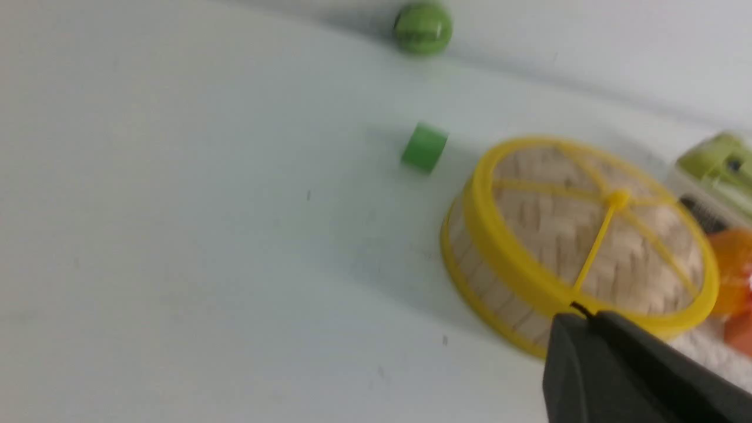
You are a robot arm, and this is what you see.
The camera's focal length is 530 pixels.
### How wide must the gripper open to fit around the lid at pixel (594, 231) in centimetres? Roughly is fine.
19

### What's the depth of the lid at pixel (594, 231) in this frame in centimetres? Roughly is fine.
41

